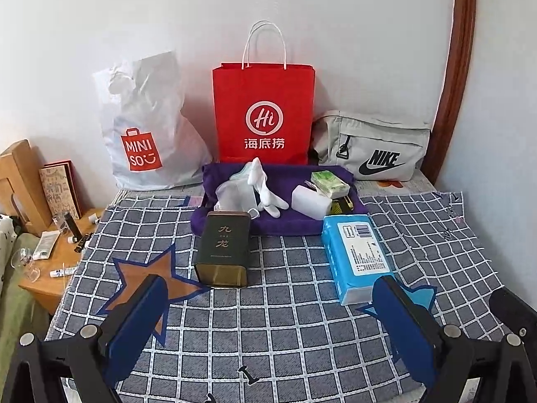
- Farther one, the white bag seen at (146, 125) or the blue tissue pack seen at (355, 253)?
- the white bag
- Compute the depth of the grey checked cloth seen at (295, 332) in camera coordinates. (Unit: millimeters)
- about 340 mm
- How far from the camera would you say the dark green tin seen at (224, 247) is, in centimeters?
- about 38.4 cm
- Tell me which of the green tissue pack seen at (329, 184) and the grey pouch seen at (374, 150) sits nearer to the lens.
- the green tissue pack
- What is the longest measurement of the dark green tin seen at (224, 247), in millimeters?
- about 130 mm
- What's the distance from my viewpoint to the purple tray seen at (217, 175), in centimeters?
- about 60.5 cm
